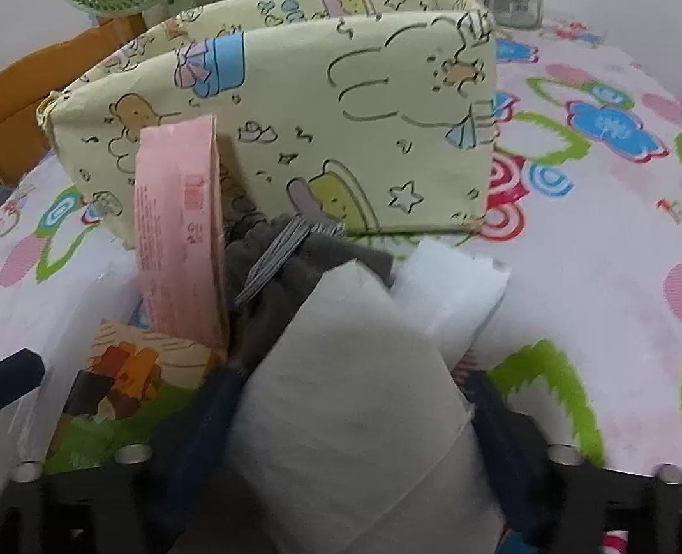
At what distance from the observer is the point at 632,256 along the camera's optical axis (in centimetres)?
14.5

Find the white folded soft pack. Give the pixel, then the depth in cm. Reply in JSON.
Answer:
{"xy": [360, 451], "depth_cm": 8.5}

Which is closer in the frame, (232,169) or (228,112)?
(228,112)

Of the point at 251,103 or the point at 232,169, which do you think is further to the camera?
the point at 232,169

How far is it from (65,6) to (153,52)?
0.614 m

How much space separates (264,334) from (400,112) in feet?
0.285

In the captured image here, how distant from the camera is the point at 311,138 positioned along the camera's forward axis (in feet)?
0.445

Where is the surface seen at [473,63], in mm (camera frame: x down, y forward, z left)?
(-68, 107, -42)

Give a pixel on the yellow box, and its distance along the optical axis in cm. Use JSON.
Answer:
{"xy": [353, 113], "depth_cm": 12.6}

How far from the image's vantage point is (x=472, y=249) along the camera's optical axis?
16.3cm

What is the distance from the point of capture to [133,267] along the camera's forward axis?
19.4 centimetres

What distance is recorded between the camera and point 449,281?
0.120m

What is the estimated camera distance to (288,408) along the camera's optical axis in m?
0.094

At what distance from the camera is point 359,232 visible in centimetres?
17.2

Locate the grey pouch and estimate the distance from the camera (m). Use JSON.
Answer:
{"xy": [302, 266], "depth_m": 0.127}

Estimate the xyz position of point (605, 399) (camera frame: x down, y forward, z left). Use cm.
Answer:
(4.3, 11.0, -9.2)

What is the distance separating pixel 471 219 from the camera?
0.517ft

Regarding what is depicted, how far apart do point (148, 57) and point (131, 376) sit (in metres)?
0.198

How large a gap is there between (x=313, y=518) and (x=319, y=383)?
0.111 feet

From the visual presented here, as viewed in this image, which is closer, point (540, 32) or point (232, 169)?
point (232, 169)
